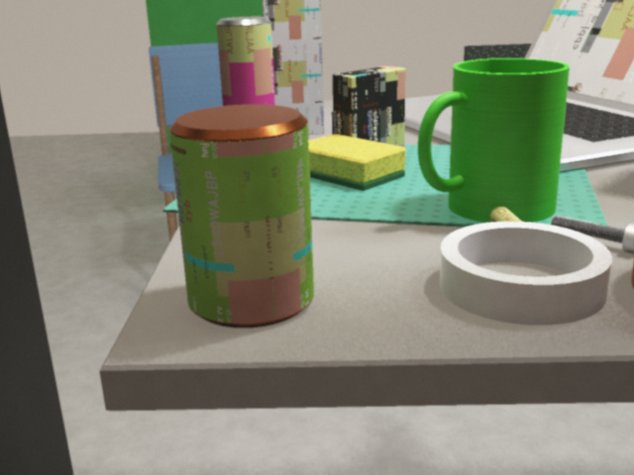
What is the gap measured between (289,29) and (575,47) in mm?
380

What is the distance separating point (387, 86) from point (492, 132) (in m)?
0.210

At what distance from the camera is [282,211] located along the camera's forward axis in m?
0.366

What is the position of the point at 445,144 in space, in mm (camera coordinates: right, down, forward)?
(135, -98, 750)

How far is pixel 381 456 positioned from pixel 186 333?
4.643 ft

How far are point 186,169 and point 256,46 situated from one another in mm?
347

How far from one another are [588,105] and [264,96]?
402mm

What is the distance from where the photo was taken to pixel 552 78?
48.3cm

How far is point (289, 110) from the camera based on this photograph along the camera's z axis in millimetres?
387

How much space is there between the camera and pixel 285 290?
382mm

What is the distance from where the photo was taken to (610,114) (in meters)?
0.790

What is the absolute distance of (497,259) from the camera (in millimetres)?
459

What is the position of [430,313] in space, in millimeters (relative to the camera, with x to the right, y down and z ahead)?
(63, 42, 397)

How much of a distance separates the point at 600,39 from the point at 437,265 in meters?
0.556

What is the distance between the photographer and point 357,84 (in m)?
0.660

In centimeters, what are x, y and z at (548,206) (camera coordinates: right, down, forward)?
(16.9, -2.3, 52.1)

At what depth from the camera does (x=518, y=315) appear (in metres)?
0.380

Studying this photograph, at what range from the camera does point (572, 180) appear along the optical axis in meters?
0.610
